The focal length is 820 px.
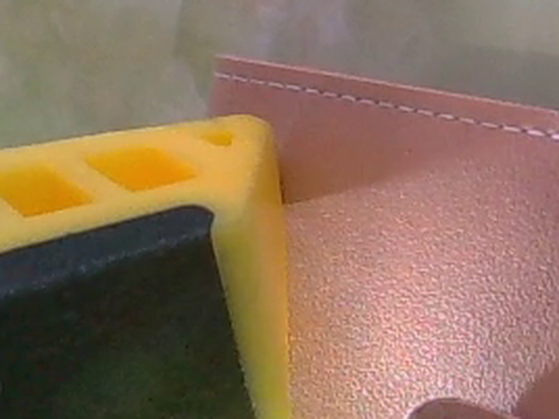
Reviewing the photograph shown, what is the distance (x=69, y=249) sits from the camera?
0.068m

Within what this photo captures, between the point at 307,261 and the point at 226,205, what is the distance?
3.6 centimetres

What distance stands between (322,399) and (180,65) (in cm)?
6.1

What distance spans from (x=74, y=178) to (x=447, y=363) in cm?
5.1

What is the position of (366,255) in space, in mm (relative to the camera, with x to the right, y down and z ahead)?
(12, 6, 109)

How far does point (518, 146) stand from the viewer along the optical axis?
0.094 m

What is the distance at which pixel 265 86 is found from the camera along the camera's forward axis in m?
0.118

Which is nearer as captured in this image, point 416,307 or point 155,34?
point 416,307

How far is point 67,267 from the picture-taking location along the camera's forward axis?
0.216 feet

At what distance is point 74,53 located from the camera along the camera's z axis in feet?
0.520

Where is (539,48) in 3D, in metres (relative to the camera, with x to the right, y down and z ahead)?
(0.034, -0.021, 0.101)

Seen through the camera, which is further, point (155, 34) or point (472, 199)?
point (155, 34)

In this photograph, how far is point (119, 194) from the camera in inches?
3.23

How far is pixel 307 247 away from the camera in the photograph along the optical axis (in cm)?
11.6

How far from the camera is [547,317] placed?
0.094 metres

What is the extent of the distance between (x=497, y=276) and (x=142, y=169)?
0.044 metres

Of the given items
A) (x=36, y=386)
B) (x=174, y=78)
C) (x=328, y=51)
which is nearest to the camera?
(x=36, y=386)

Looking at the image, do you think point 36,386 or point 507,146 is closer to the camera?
point 36,386

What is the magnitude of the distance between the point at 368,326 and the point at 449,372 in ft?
0.042

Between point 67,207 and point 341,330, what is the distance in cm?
4.6

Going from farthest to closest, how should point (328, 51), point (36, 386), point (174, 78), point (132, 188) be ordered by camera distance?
point (174, 78) > point (328, 51) > point (132, 188) > point (36, 386)

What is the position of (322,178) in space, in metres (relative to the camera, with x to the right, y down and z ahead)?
(0.006, -0.004, 0.113)

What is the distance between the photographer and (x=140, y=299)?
0.072 metres
